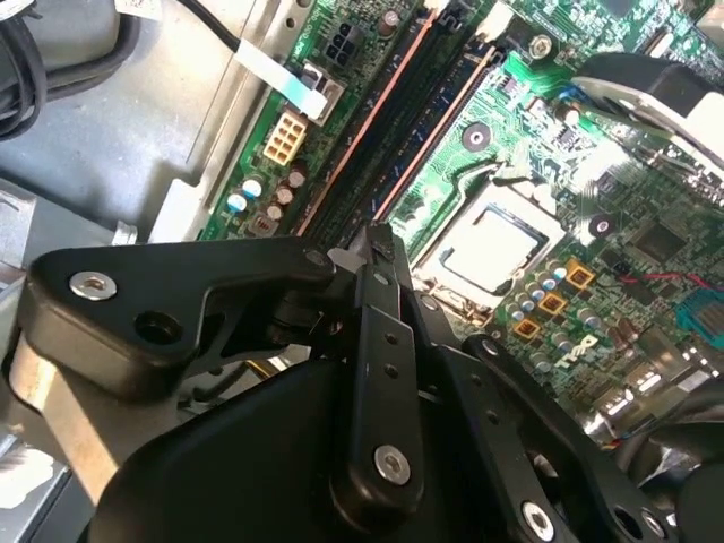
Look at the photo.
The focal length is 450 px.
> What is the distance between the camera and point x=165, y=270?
81 mm
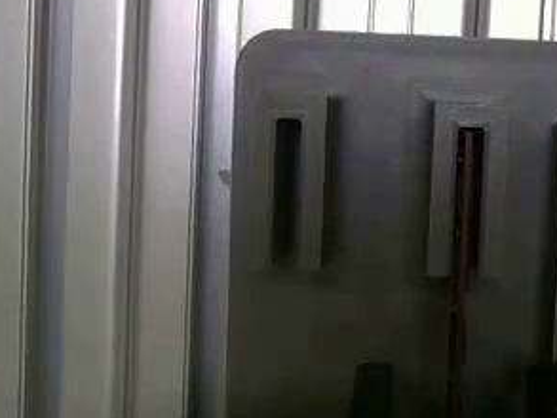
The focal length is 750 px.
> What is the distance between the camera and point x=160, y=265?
187 mm
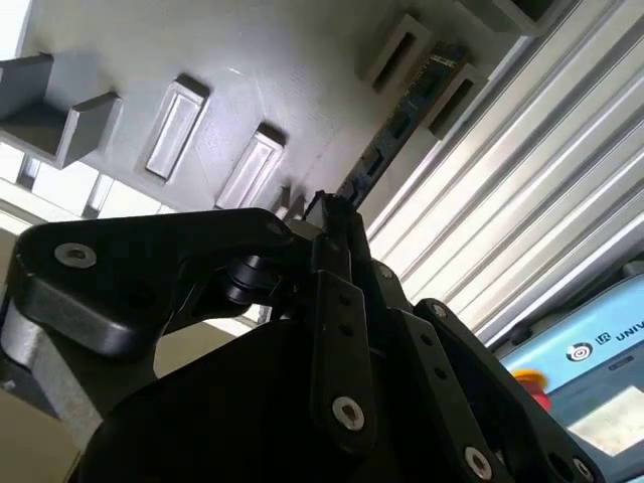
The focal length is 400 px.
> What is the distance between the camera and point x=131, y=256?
78 mm
